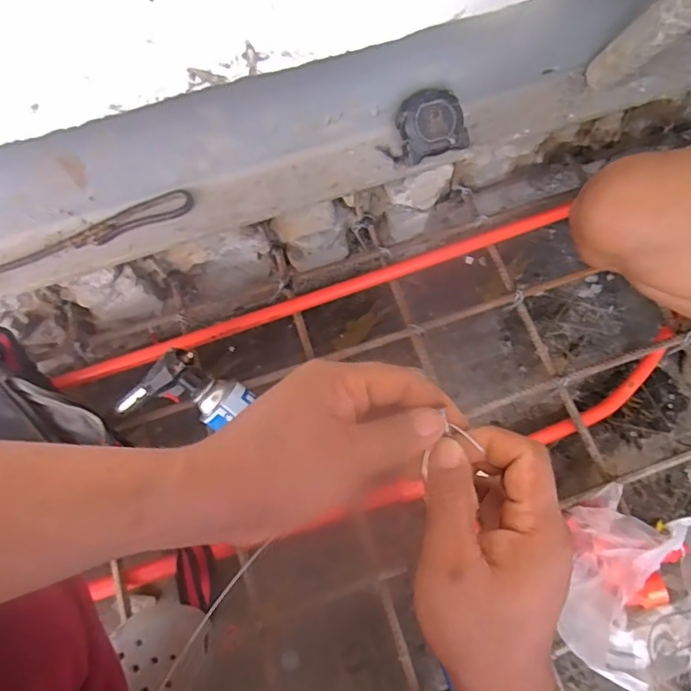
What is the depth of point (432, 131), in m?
0.705
